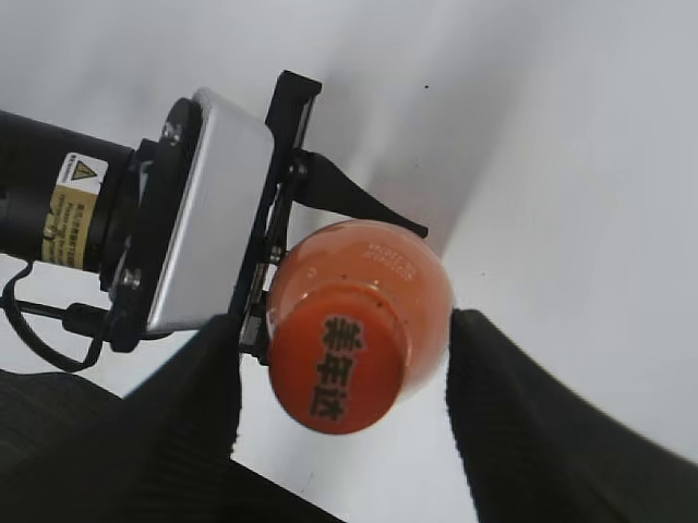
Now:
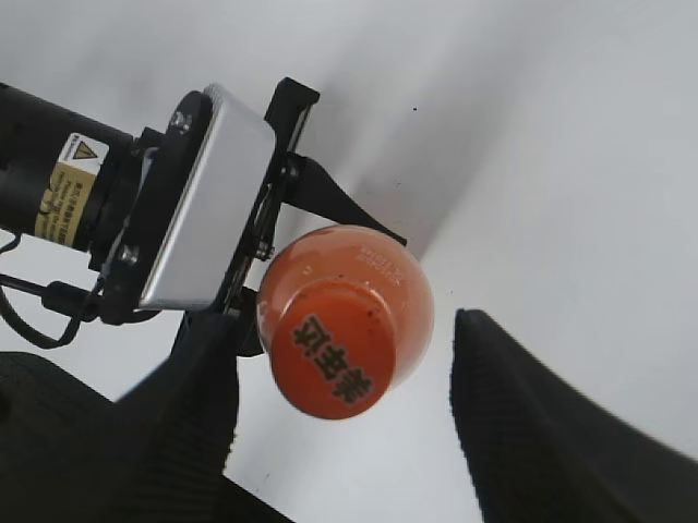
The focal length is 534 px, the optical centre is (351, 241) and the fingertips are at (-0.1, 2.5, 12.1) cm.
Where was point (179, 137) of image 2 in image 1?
[170, 149]
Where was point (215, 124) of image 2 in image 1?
[206, 132]
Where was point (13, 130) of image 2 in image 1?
[8, 156]
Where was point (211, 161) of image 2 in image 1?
[206, 171]
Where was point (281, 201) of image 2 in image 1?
[292, 200]
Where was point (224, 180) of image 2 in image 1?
[222, 189]
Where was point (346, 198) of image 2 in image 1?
[358, 191]
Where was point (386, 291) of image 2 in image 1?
[396, 288]
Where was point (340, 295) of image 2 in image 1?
[345, 297]
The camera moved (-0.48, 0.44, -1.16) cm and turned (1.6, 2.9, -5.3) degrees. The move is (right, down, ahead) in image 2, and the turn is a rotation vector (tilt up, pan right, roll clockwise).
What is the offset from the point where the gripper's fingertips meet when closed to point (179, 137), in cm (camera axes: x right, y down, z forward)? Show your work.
Match in image 1: (170, 149)
Lens distortion: small
Without the rotation = (170, 149) rotated by (-1.6, -2.9, 5.3) degrees = (149, 145)
Shift in x = 149 - 179 = -30 px
Pixels from centre = 149 - 351 = -202 px
Depth = (focal length * move right - pixels from centre * move ahead) / shift = (534 * (-0.48) - (-202) * (-1.16)) / (-30) = (-256.32 - 234.32) / (-30) = -490.64 / (-30) = 16.4 cm
Right of the camera = (x - centre x) * depth / focal length = (179 - 351) * 16.4 / 534 = -5.3 cm
Down from the camera = (y - centre y) * depth / focal length = (137 - 241) * 16.4 / 534 = -3.2 cm
Offset = (right, down, depth) - fingertips = (-5.3, -3.2, 16.4) - (-0.1, 2.5, 12.1) = (-5.2, -5.7, 4.3) cm
If I closed now, would that point be between the fingertips? no
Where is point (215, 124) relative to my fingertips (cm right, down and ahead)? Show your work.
Match in image 1: (206, 132)
Lens distortion: small
Without the rotation = (206, 132) rotated by (-1.6, -2.9, 5.3) degrees = (188, 132)
Shift in x = 188 - 215 = -27 px
Pixels from centre = 188 - 351 = -163 px
Depth = (focal length * move right - pixels from centre * move ahead) / shift = (534 * (-0.48) - (-163) * (-1.16)) / (-27) = (-256.32 - 189.08) / (-27) = -445.4 / (-27) = 16.5 cm
Right of the camera = (x - centre x) * depth / focal length = (215 - 351) * 16.5 / 534 = -4.2 cm
Down from the camera = (y - centre y) * depth / focal length = (124 - 241) * 16.5 / 534 = -3.6 cm
Offset = (right, down, depth) - fingertips = (-4.2, -3.6, 16.5) - (-0.1, 2.5, 12.1) = (-4.1, -6.1, 4.4) cm
If I closed now, would that point be between the fingertips? no
